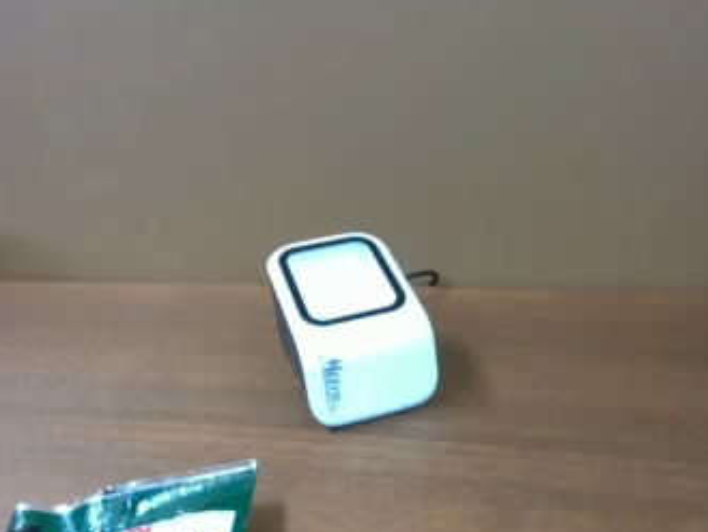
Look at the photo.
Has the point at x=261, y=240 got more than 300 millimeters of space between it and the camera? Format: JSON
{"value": true}
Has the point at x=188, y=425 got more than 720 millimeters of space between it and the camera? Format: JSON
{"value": false}
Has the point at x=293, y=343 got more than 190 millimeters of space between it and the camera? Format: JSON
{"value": true}
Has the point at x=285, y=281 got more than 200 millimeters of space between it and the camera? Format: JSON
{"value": true}
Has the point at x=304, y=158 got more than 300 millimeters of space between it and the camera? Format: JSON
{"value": true}
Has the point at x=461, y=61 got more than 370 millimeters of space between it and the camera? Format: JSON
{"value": true}
